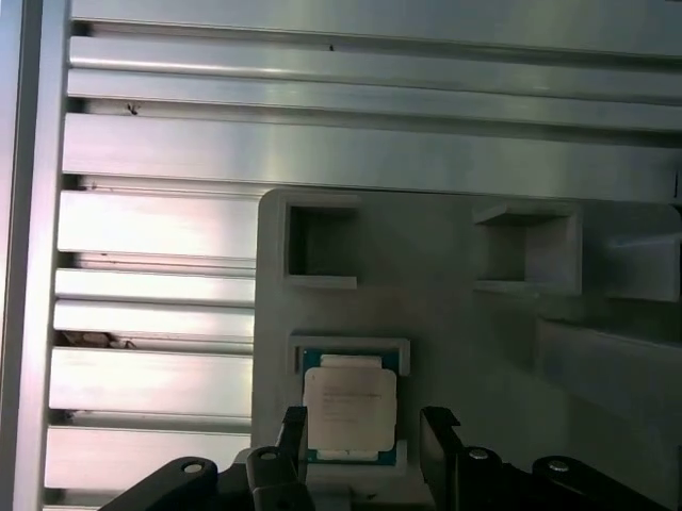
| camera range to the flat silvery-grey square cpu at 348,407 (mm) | 192 |
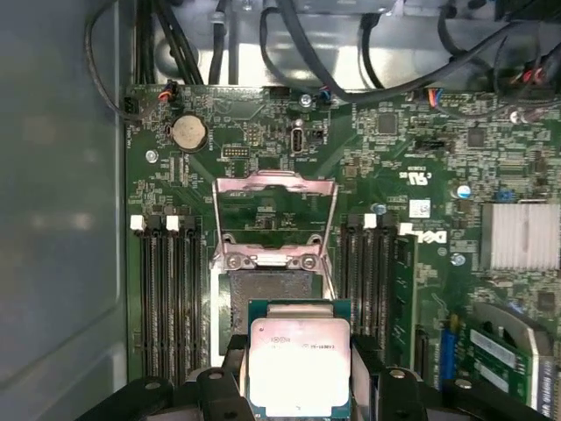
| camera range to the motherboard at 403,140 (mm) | 221 |
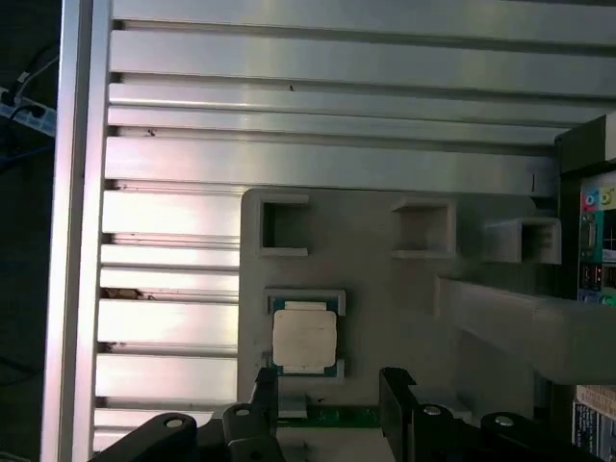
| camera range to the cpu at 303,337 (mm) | 256 |
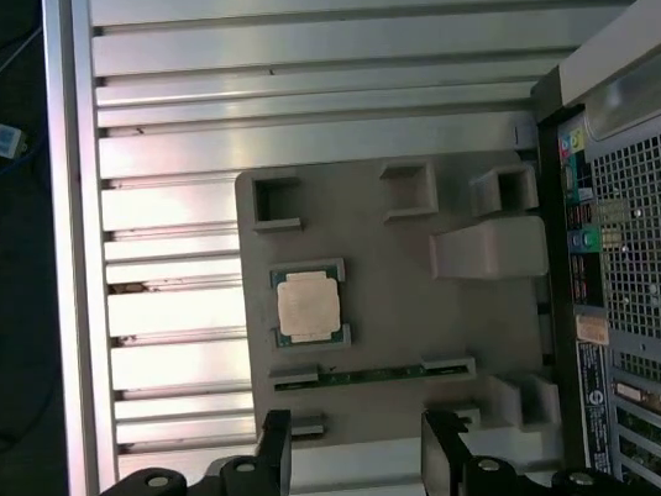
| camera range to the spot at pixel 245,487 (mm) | 103 |
